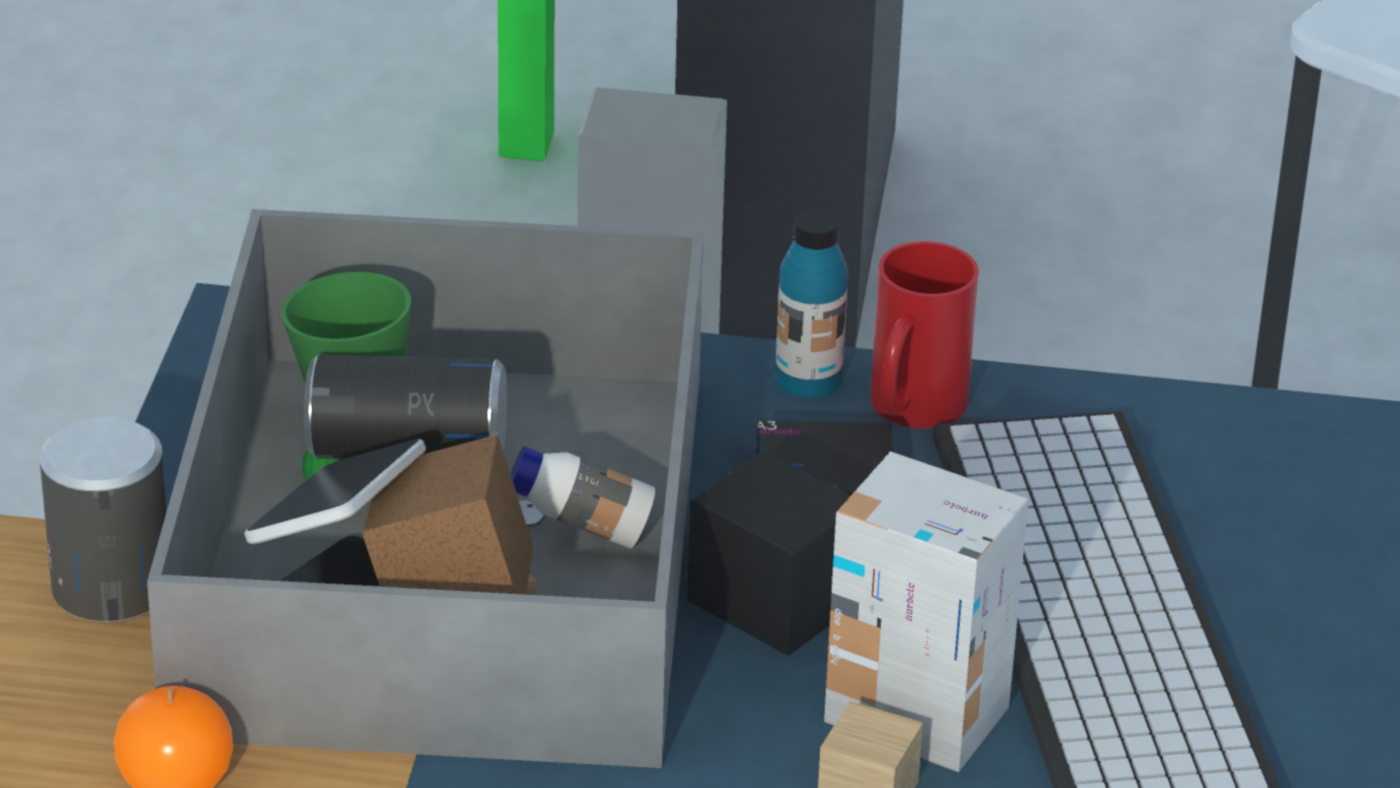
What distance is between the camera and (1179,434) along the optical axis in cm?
256.0

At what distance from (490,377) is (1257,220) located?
2133 mm

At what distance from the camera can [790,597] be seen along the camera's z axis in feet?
7.648

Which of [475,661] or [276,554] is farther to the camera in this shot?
[276,554]

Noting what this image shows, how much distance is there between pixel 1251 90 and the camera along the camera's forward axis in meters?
4.617

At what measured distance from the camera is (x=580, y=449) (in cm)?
252.2

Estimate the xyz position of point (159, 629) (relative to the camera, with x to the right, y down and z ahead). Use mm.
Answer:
(-315, 137, 2229)

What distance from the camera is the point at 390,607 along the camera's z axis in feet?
7.250

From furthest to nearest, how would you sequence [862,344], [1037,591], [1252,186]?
[1252,186] → [862,344] → [1037,591]

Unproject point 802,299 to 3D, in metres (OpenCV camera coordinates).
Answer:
(0.068, -0.063, 2.540)

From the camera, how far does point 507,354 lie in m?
2.583

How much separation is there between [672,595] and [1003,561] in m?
0.208

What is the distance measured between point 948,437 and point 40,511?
1.586 m

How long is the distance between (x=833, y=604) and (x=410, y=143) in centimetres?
229.2

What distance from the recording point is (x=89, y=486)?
7.552 ft

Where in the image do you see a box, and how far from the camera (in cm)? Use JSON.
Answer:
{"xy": [451, 524], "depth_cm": 223.7}

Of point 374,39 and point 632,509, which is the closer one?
point 632,509

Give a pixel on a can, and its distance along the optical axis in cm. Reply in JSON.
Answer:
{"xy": [401, 403], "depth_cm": 239.5}

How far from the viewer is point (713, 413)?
101.03 inches
